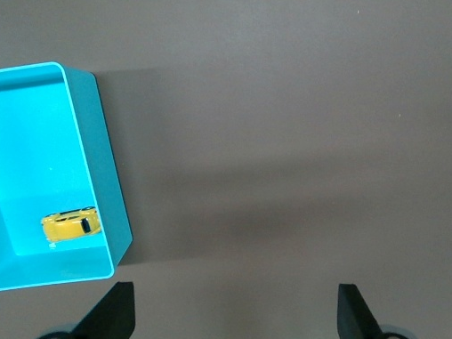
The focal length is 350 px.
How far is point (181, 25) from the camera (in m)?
0.53
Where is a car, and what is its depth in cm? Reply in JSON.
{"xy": [69, 226], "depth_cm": 57.5}
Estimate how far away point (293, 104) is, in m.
0.56
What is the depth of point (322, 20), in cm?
52.9
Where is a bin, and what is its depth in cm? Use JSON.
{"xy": [106, 181], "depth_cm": 54.0}
